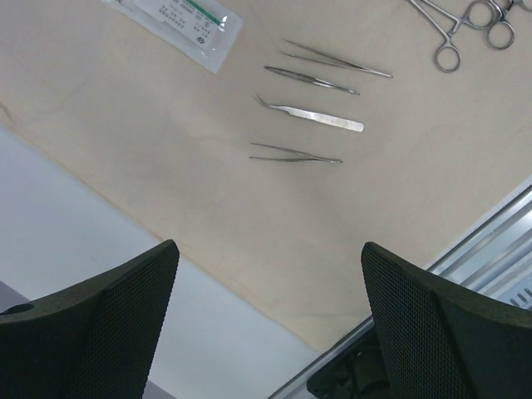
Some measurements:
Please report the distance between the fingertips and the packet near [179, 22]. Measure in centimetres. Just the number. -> 27.7
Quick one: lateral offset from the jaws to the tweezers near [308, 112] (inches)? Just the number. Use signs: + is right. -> +1.6
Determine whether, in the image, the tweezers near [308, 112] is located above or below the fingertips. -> above
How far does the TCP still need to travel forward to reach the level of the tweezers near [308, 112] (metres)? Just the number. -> 0.214
